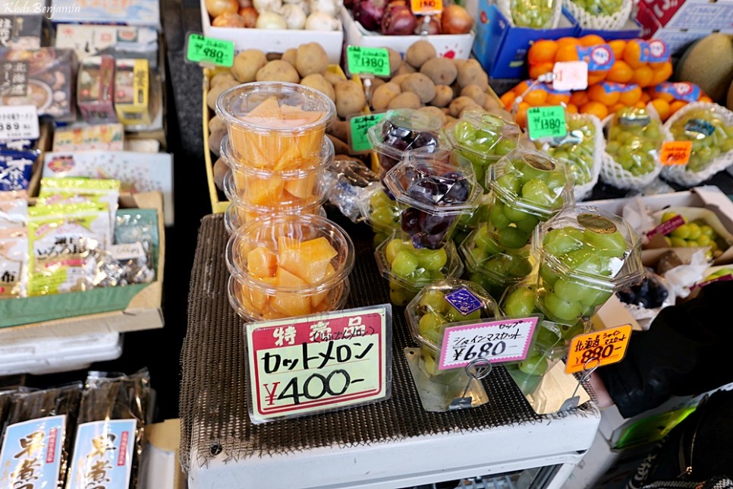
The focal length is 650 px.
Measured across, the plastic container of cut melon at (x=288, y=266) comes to 12.7 centimetres.
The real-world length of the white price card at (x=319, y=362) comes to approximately 14.0 centimetres.
